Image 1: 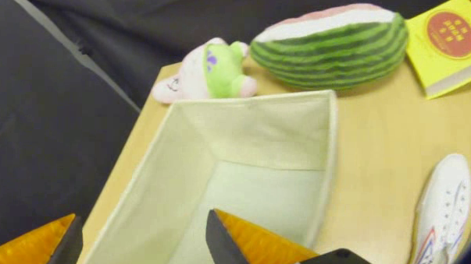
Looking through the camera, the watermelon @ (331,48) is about 0.347m away.
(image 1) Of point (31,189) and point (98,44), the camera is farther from point (98,44).
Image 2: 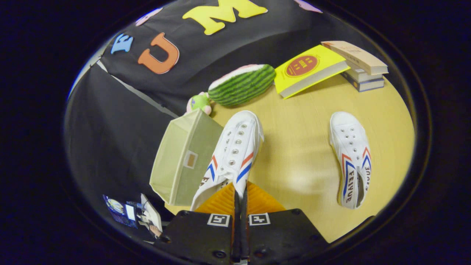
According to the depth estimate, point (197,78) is 0.632m from the camera.
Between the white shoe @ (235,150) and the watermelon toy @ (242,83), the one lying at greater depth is the watermelon toy.
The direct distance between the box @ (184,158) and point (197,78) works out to 0.628m.
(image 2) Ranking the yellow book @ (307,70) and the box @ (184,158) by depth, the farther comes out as the yellow book.
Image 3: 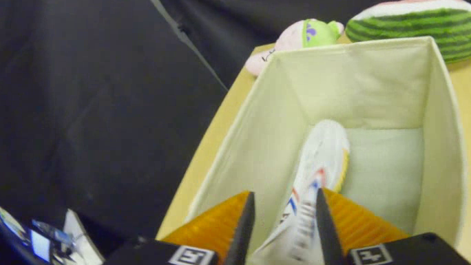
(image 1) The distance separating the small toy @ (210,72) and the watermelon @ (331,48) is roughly 0.214m.
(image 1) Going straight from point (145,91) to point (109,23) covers 0.322m.
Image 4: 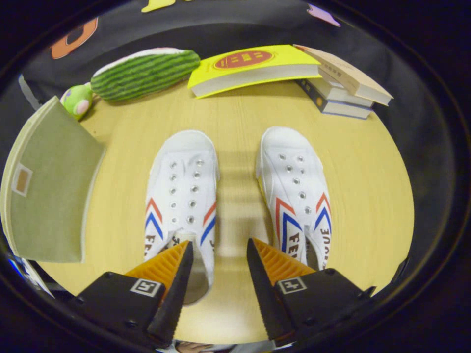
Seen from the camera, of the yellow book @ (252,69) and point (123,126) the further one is point (123,126).
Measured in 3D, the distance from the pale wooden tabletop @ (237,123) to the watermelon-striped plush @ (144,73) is 0.246m.
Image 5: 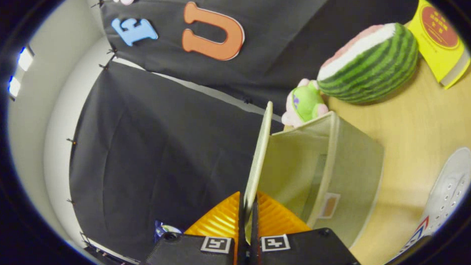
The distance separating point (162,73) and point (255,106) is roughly 0.718m.
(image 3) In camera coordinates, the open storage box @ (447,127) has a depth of 0.116m.
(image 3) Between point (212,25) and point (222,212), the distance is 0.765m.
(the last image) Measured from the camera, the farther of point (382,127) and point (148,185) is point (148,185).
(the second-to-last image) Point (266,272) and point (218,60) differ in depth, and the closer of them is point (266,272).
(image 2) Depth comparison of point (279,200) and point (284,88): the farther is point (284,88).
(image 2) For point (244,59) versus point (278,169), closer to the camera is point (278,169).
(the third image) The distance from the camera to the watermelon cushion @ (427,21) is 0.199m.
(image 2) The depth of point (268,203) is 0.086m.
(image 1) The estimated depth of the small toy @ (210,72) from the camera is 0.422m.
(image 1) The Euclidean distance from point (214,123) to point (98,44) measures 0.648m.
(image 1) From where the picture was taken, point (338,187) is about 0.328m away.
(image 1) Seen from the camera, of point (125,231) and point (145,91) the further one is point (145,91).
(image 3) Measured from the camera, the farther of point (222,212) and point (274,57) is point (274,57).
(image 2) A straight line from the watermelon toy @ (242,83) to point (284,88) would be 0.141m long.
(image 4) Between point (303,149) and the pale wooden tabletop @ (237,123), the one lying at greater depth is the pale wooden tabletop @ (237,123).
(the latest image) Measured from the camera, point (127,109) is 0.879m away.
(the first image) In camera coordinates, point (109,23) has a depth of 0.628m.
